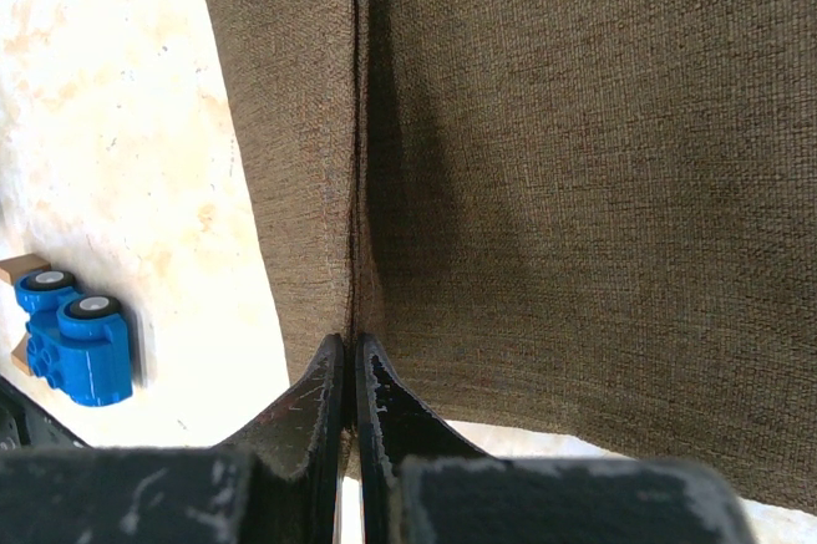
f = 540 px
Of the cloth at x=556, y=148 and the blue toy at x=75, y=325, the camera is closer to the cloth.
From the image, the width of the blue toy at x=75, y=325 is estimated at 0.055 m.
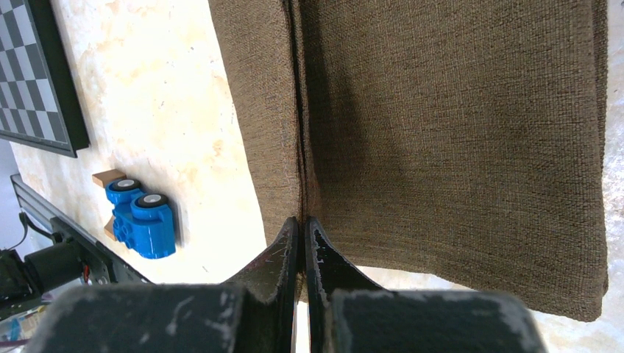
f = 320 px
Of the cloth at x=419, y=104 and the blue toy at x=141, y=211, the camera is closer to the cloth.
